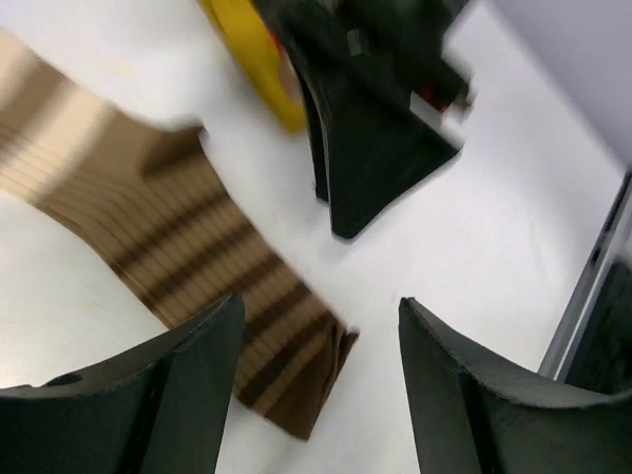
Tell me how far into the scene the yellow fabric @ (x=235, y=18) sits, measured from the camera. I need it in mm. Roughly is fine. Reply in plain English.
=> Around 299 mm.
How far left/right must the TCP travel to sit in line with the yellow fabric (mm)? Roughly is fine. Reply in plain English.
=> It's 71 mm to the left.
